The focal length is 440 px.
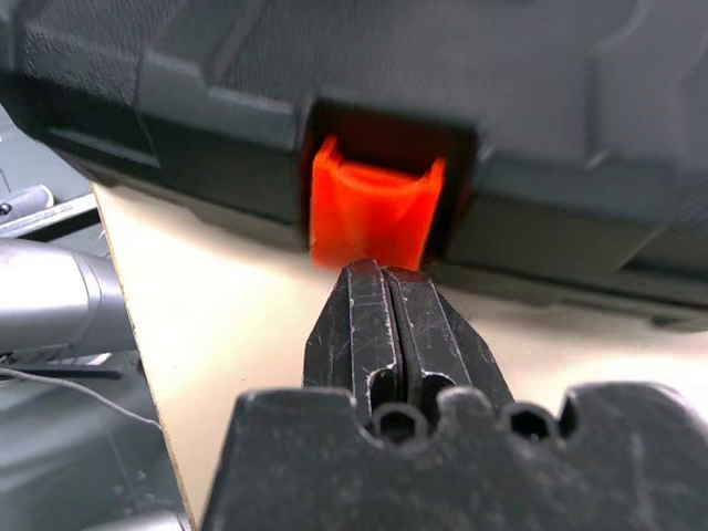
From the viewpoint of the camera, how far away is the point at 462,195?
0.295 feet

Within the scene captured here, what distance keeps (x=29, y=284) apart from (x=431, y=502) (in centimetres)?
36.9

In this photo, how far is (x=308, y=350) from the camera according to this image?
0.224ft

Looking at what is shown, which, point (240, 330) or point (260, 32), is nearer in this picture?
point (260, 32)

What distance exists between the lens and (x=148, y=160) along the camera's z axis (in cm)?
11.3

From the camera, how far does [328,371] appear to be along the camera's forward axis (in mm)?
63

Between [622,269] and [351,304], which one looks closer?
[351,304]

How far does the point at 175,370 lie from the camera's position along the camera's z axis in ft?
0.437

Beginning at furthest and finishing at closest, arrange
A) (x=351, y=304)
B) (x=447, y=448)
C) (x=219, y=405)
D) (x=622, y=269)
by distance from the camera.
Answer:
(x=219, y=405)
(x=622, y=269)
(x=351, y=304)
(x=447, y=448)

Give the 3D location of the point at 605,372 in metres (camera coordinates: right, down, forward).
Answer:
(0.077, 0.033, 0.131)

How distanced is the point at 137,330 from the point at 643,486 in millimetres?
137

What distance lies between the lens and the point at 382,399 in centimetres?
6.2

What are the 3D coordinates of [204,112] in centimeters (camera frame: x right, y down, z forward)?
(-3.1, -3.2, 9.2)

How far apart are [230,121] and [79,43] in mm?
43

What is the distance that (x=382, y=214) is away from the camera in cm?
8.7

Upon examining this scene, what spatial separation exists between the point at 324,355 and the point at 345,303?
0.012 metres

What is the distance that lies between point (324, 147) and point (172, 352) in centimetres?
8.4

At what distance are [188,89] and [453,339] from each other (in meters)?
0.074

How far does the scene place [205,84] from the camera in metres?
0.092

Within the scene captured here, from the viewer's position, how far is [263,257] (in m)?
0.147

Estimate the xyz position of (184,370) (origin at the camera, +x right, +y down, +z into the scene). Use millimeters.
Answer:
(-50, 33, 133)

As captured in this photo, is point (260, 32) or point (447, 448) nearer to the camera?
point (447, 448)

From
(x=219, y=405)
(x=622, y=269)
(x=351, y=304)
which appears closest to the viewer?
(x=351, y=304)
